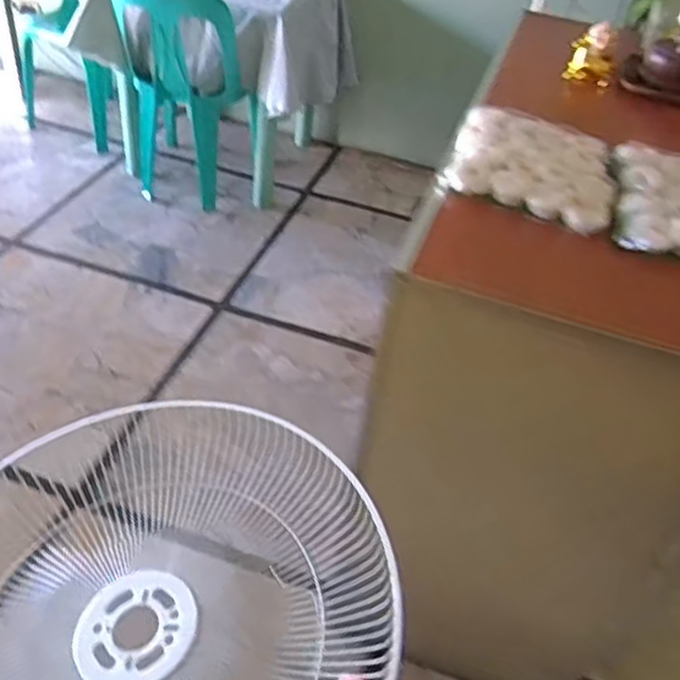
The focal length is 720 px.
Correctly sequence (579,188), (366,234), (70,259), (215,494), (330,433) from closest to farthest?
(215,494) → (579,188) → (330,433) → (70,259) → (366,234)

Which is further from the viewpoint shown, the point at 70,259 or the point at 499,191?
the point at 70,259

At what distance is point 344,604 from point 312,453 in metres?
0.159

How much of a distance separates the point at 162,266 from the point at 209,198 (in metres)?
0.369

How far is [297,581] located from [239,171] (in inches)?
82.33

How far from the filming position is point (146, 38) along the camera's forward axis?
6.873 feet

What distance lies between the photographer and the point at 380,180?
2645 mm

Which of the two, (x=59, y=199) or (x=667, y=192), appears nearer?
(x=667, y=192)

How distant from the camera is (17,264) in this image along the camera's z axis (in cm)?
209.4

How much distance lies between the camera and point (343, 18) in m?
2.385

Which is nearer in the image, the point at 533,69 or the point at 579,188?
the point at 579,188

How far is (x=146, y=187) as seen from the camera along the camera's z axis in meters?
2.420

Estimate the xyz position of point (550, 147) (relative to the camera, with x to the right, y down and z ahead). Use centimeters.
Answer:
(31.1, -28.5, 103.6)

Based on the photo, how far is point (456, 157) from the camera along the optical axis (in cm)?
103.5

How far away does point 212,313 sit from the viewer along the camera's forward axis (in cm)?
203.6

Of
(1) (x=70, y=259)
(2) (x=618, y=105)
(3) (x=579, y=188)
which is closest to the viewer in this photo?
(3) (x=579, y=188)

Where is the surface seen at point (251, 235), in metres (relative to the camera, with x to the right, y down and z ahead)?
(-0.285, -0.339, 2.279)

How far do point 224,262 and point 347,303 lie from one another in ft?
1.395

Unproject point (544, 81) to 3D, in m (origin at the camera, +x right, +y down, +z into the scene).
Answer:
(0.385, -0.487, 1.312)

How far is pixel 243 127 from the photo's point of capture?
2.622 metres

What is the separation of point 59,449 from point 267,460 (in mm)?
858

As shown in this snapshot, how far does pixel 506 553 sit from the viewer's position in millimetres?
1153

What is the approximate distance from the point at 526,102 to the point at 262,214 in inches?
46.07
